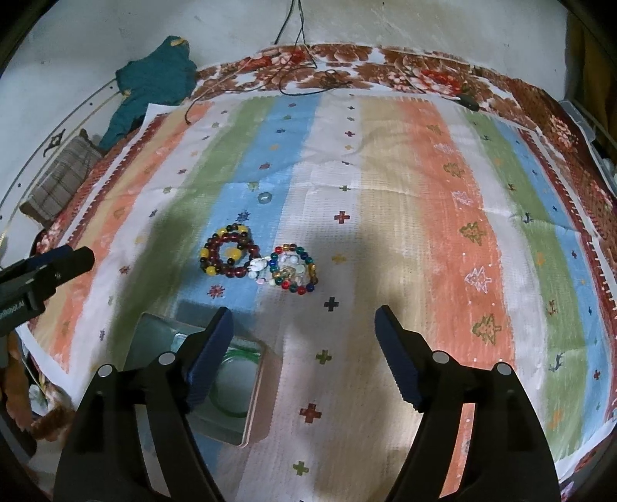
As far as I can tell, the open wooden box at (x=253, y=402) is six inches from the camera.
The striped cloth at (x=424, y=193) has a depth from the camera of twelve inches.
The image puts pixel (x=364, y=84) at a depth of twenty-two inches.
